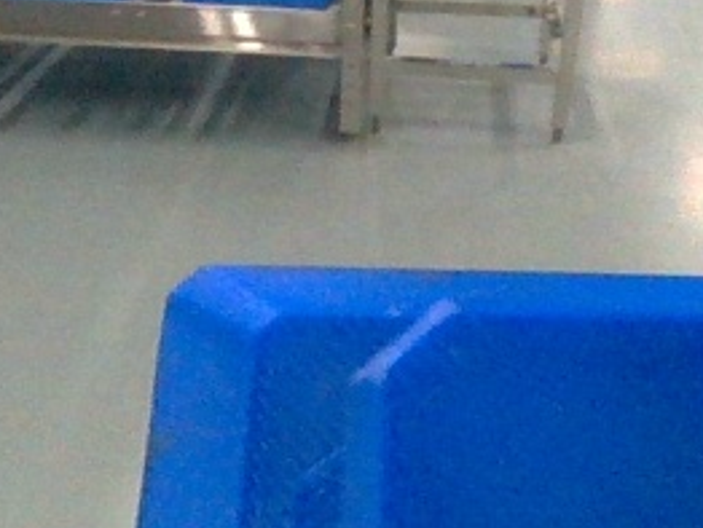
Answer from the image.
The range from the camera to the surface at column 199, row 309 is 6.7 centimetres.
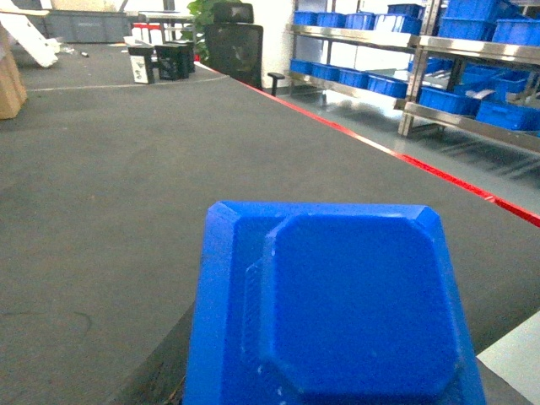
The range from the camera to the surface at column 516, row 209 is 59.4 centimetres.
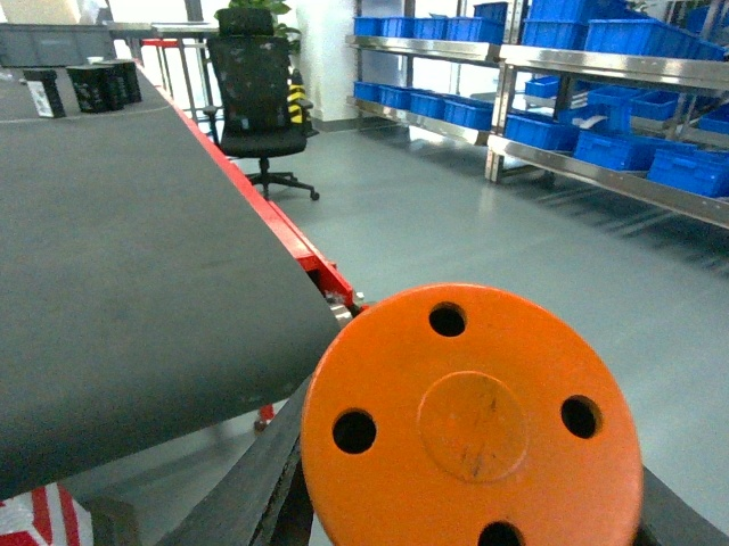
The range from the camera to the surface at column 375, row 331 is 6.8 centimetres.
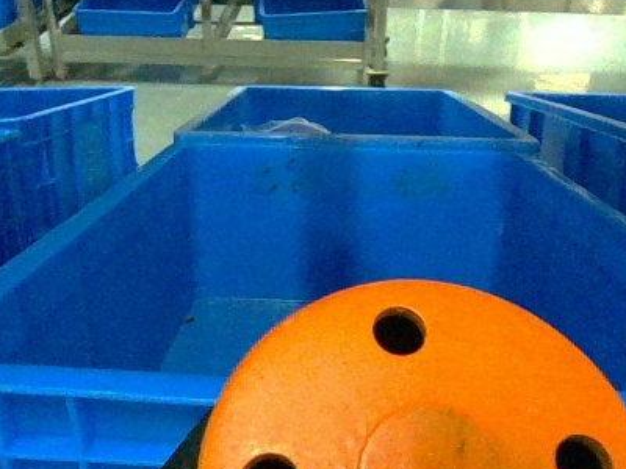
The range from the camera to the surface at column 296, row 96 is 102.5 centimetres.
